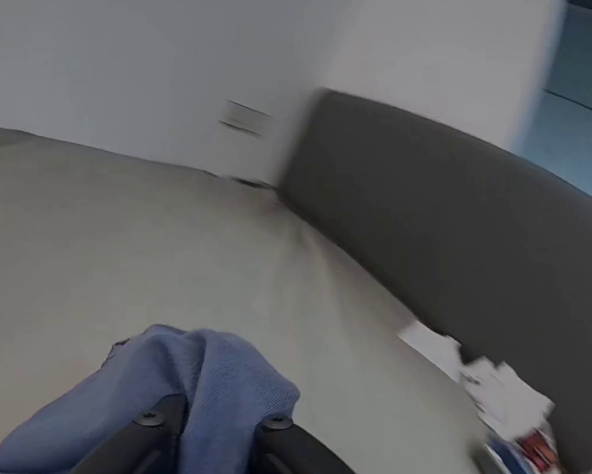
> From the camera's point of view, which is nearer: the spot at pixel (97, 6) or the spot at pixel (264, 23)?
spot at pixel (97, 6)
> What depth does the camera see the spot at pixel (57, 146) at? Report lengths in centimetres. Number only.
83.6
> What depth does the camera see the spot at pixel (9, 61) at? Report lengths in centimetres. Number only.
68.2
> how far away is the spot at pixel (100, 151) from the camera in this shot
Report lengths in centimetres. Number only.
97.6
